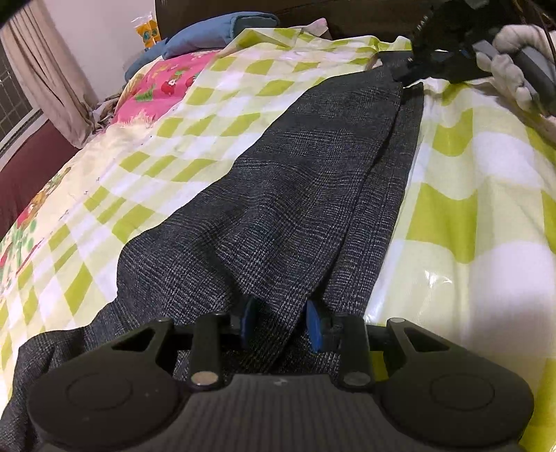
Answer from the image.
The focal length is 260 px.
(1) What's the depth of point (327, 246) in this frame in centimeters?
Solution: 16
(2) Quick one: point (224, 163) or point (227, 78), which is farther out from the camera?
Solution: point (227, 78)
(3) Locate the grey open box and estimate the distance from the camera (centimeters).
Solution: Not in the image
